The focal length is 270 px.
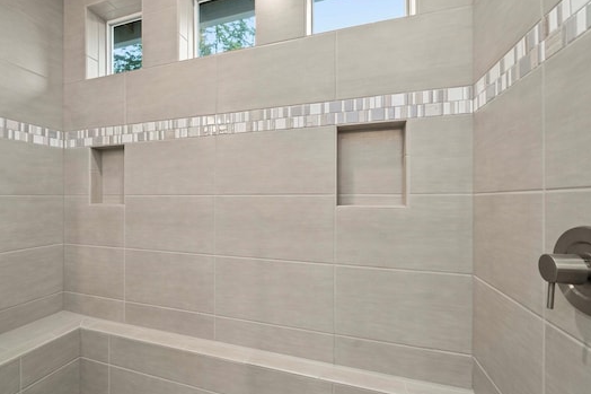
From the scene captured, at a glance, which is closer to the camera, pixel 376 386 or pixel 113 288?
pixel 376 386

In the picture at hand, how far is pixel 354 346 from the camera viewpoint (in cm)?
126

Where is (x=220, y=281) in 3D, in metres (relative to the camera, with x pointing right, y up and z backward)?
(-0.41, -0.45, -1.40)

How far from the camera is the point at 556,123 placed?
2.25 feet

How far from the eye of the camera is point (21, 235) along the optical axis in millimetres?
1464

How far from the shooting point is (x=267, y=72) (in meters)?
1.34

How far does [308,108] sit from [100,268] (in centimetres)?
159

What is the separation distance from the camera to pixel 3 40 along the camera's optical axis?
138 centimetres

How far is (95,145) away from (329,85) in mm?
1507

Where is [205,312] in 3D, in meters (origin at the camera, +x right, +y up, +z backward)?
(-0.49, -0.62, -1.43)

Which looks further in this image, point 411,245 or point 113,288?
point 113,288

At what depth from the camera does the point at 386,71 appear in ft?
4.01

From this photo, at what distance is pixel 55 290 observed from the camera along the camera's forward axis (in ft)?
5.40

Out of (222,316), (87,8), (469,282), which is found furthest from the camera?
(87,8)

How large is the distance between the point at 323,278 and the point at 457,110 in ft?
2.99

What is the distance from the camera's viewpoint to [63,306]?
169 centimetres

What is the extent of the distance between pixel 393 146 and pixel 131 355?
5.71 feet

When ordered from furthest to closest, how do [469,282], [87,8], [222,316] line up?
[87,8]
[222,316]
[469,282]

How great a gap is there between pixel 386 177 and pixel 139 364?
5.27ft

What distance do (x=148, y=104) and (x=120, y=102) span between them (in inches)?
8.9

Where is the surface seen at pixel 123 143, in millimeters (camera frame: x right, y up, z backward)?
(-1073, 331, -1562)

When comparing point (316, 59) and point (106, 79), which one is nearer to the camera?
point (316, 59)

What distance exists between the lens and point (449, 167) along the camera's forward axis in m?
1.17
